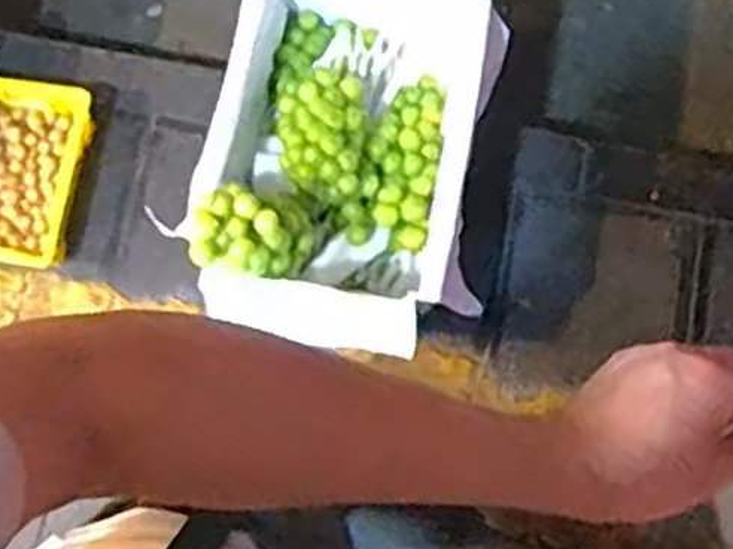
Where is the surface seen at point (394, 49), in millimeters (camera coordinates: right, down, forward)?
(44, -355, 1550)

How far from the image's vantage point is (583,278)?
1.615m

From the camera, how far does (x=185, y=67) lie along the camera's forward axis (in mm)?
1677

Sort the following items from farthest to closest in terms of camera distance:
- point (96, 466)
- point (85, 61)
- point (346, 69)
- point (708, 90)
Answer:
point (708, 90), point (85, 61), point (346, 69), point (96, 466)

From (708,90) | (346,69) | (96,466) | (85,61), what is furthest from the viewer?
(708,90)

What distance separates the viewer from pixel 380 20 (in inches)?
60.06

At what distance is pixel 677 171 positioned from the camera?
62.85 inches

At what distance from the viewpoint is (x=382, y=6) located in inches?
59.78

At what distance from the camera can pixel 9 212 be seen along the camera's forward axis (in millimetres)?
1601

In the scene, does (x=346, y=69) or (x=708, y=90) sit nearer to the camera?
(x=346, y=69)

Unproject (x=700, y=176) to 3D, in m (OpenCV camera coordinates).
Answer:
(0.536, -0.159, 1.587)

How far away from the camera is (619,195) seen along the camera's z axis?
1.611m

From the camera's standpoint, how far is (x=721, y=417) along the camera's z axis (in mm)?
478

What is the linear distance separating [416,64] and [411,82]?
29mm

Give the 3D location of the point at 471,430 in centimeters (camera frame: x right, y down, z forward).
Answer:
(4.9, 7.2, 47.2)

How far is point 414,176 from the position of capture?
1.465m

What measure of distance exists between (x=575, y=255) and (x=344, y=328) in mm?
479

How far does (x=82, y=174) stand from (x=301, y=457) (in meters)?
1.290

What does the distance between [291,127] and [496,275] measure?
42.1 centimetres

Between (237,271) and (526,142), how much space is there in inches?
22.48

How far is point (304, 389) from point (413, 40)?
3.874 feet
